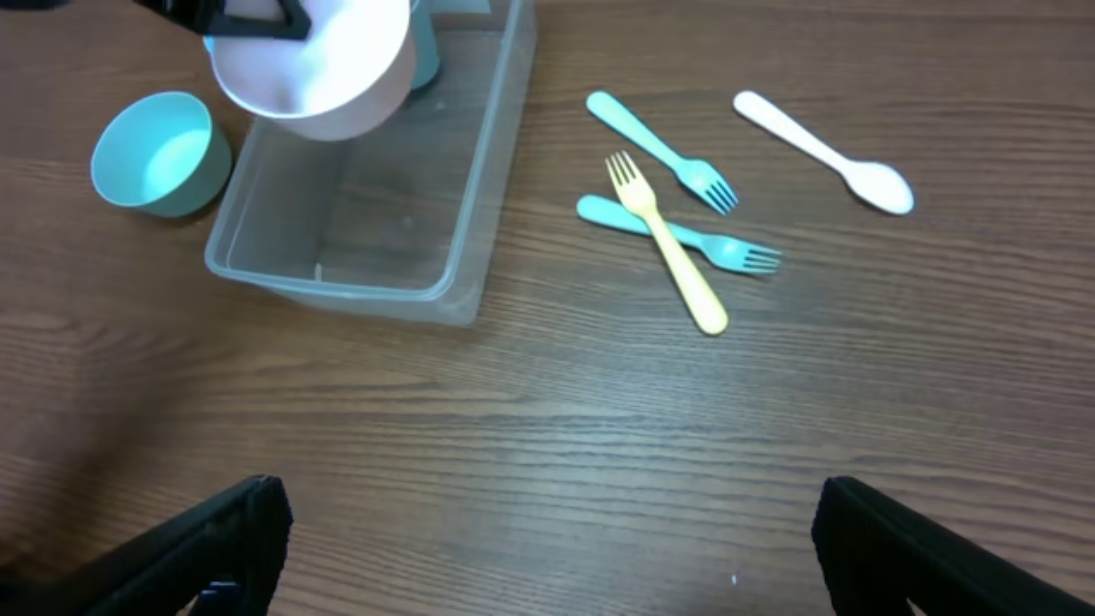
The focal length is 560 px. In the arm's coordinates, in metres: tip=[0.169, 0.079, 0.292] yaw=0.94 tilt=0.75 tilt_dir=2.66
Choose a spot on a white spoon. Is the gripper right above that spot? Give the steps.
White spoon: at (876, 182)
Spot straight below the gripper: (609, 492)
Error right in the image ≈ 0.207 m
Error up in the image ≈ 0.220 m
Image right, in the arm's axes = (cos(yaw), sin(yaw)) = (cos(0.94), sin(0.94)) = (0.590, 0.808)
Image up, in the arm's axes = (-sin(yaw), cos(yaw)) = (-0.808, 0.590)
Move = error right × image right + error up × image up = 0.207 × (0.590, 0.808) + 0.220 × (-0.808, 0.590) = (-0.056, 0.297) m
New position = tip + move = (0.169, 0.079) + (-0.056, 0.297) = (0.113, 0.376) m
Distance to move = √((-0.056)² + 0.297²) = 0.302 m
Lined up (within 0.02 m)? 0.302 ≥ 0.02, so no
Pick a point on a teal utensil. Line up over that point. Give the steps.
Teal utensil: at (693, 170)
Spot straight below the gripper: (609, 492)
Error right in the image ≈ 0.075 m
Error up in the image ≈ 0.242 m
Image right, in the arm's axes = (cos(yaw), sin(yaw)) = (cos(0.94), sin(0.94)) = (0.590, 0.808)
Image up, in the arm's axes = (-sin(yaw), cos(yaw)) = (-0.808, 0.590)
Move = error right × image right + error up × image up = 0.075 × (0.590, 0.808) + 0.242 × (-0.808, 0.590) = (-0.151, 0.203) m
New position = tip + move = (0.169, 0.079) + (-0.151, 0.203) = (0.018, 0.282) m
Distance to move = √((-0.151)² + 0.203²) = 0.253 m
Lined up to begin with (within 0.02 m)? 0.253 ≥ 0.02, so no
